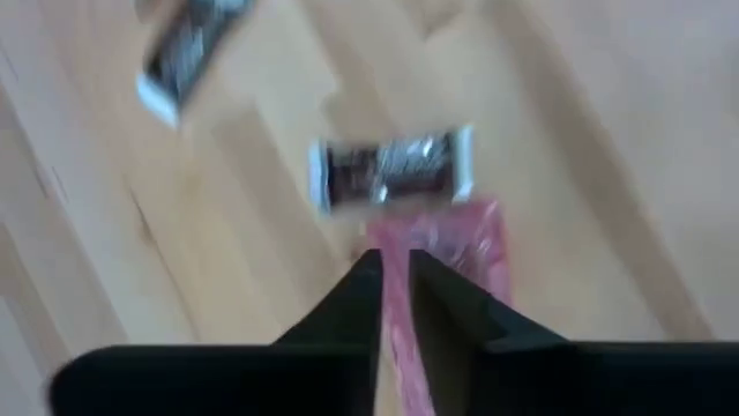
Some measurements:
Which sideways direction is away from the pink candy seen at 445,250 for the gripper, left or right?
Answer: Left.
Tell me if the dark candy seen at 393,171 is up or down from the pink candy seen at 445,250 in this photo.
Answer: Up.
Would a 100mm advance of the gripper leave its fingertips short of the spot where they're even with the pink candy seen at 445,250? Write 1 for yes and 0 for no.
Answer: 0
